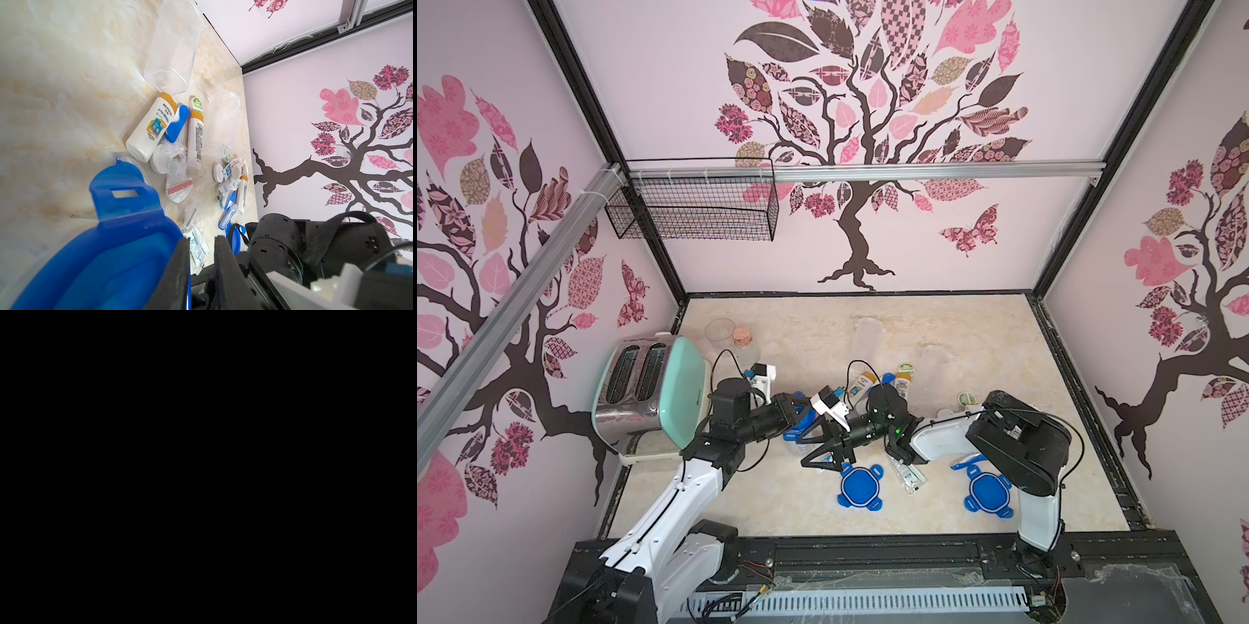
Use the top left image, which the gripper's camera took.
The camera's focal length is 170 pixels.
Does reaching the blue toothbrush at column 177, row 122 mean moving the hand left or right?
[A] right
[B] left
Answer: B
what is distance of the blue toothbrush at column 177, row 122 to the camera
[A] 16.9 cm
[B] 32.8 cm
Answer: B
